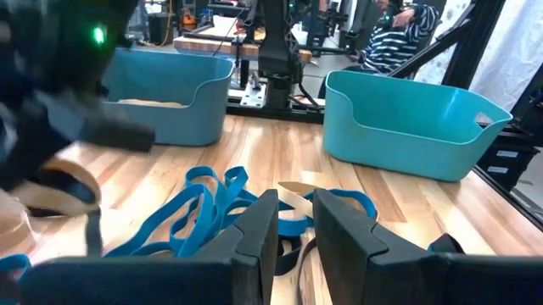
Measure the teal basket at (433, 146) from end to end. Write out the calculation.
Real size: about 24.7 cm
Endpoints: (326, 110), (492, 142)
Size in the image = sqrt((492 - 326)^2 + (142 - 110)^2) = 169 px
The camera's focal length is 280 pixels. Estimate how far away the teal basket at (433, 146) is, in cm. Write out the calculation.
Depth = focal length * real size / size in the image = 280 * 24.7 / 169 = 40.9 cm
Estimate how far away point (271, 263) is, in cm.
7.4
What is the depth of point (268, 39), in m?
0.520
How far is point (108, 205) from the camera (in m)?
0.324
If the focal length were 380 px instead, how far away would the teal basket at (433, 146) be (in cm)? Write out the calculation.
Depth = focal length * real size / size in the image = 380 * 24.7 / 169 = 55.5 cm
